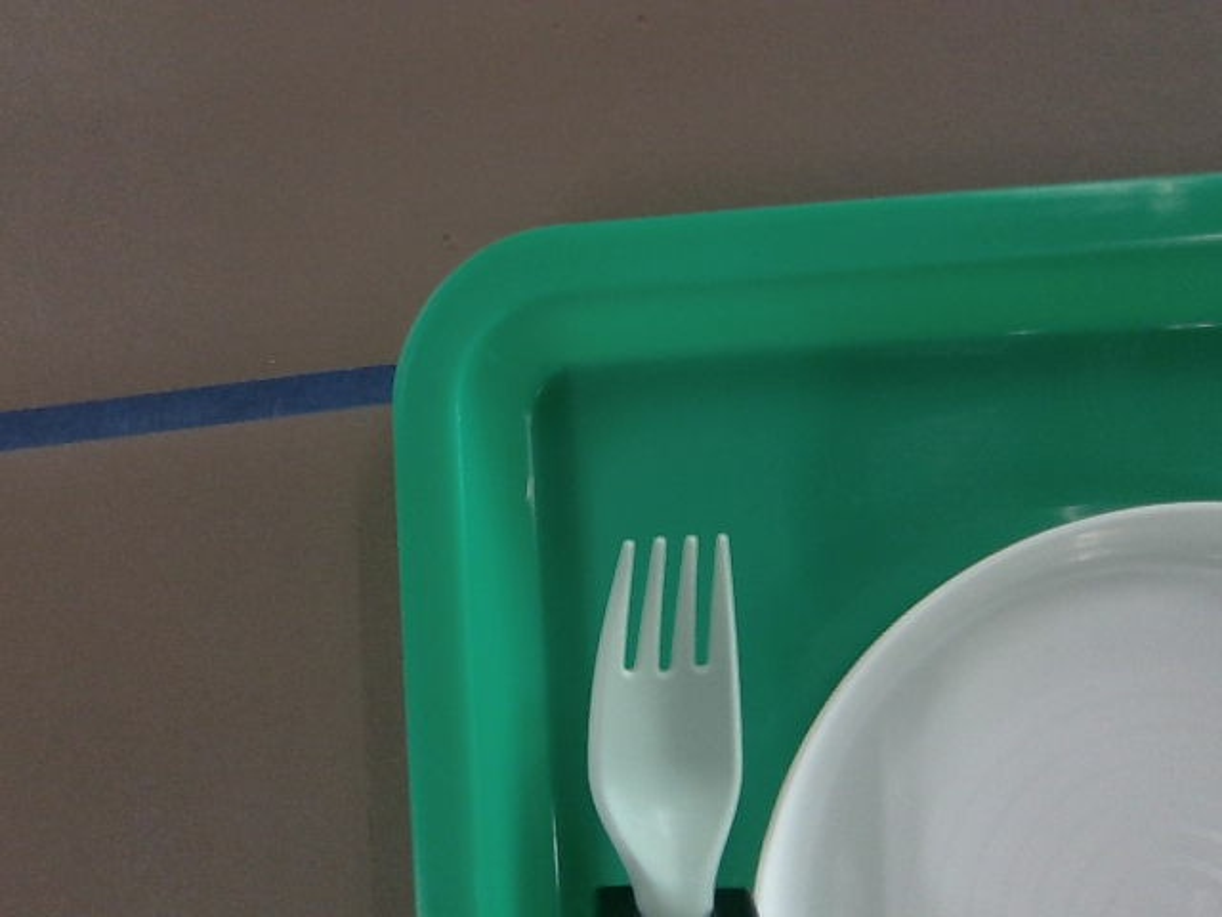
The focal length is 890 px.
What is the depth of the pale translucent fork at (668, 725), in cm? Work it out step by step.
Real size ≈ 2.6 cm
Edge pixels: (590, 725), (739, 725)
Size in pixels = 739 - 590 = 149 px
Distance from the camera = focal length · real size / size in pixels = 890 · 2.6 / 149 = 15.5 cm
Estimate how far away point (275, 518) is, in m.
0.216
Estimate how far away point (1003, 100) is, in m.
0.209
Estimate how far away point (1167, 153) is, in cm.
20.6
